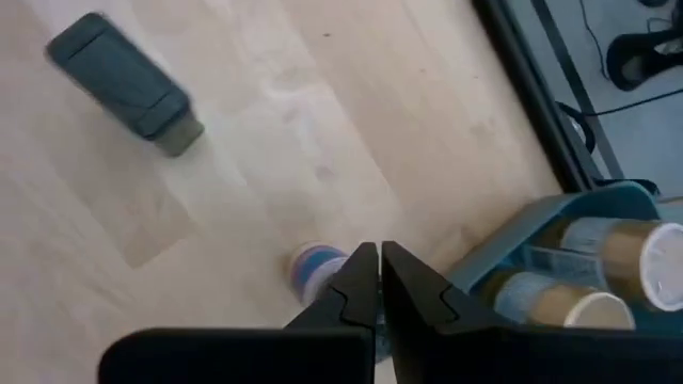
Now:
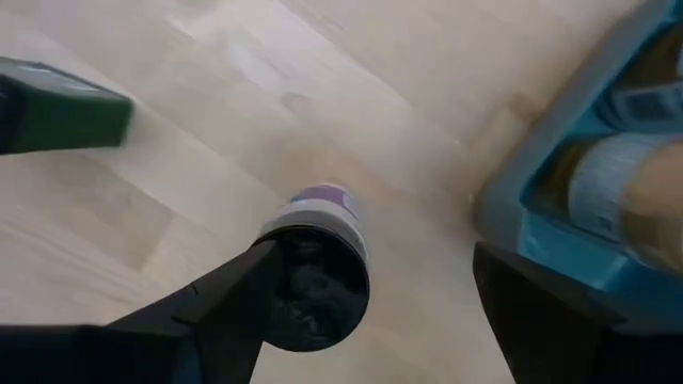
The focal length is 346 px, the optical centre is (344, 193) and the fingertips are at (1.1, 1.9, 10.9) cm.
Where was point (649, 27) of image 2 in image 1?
[549, 215]
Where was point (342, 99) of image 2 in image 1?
[358, 186]
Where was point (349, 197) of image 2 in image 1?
[340, 258]
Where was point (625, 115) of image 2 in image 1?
[528, 262]
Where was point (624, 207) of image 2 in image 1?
[531, 316]
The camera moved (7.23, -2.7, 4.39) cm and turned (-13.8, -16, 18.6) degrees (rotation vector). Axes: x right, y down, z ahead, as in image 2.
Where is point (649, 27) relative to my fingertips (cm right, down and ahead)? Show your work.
Same point in image 1: (549, 215)
Lens distortion: small
Corrected for the turn = (549, 215) rotated by (13.8, 16, -18.6) degrees = (702, 20)
Parallax in x = 702 - 649 = 53 px
Pixels from centre = 702 - 344 = 358 px
Depth = (focal length × move right - pixels from centre × move ahead) / parallax = (346 × 7.23 - 358 × 4.39) / 53 = (2501.58 - 1571.62) / 53 = 929.96 / 53 = 17.5 cm
Right of the camera ≈ 15.6 cm
Down from the camera ≈ -8.5 cm
From the fingertips = (right, down, depth) - fingertips = (15.6, -8.5, 17.5) - (1.1, 1.9, 10.9) = (14.5, -10.4, 6.6) cm
Between the fingers? no
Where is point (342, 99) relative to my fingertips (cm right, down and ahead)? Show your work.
Same point in image 1: (358, 186)
Lens distortion: small
Corrected for the turn = (358, 186) rotated by (13.8, 16, -18.6) degrees = (442, 78)
Parallax in x = 442 - 342 = 100 px
Pixels from centre = 442 - 344 = 98 px
Depth = (focal length × move right - pixels from centre × move ahead) / parallax = (346 × 7.23 - 98 × 4.39) / 100 = (2501.58 - 430.22) / 100 = 2071.36 / 100 = 20.7 cm
Right of the camera = (x - centre x) × depth / focal length = (342 - 344) × 20.7 / 346 = -0.1 cm
Down from the camera = (y - centre y) × depth / focal length = (99 - 193) × 20.7 / 346 = -5.6 cm
From the fingertips = (right, down, depth) - fingertips = (-0.1, -5.6, 20.7) - (1.1, 1.9, 10.9) = (-1.2, -7.5, 9.8) cm
Between the fingers? no
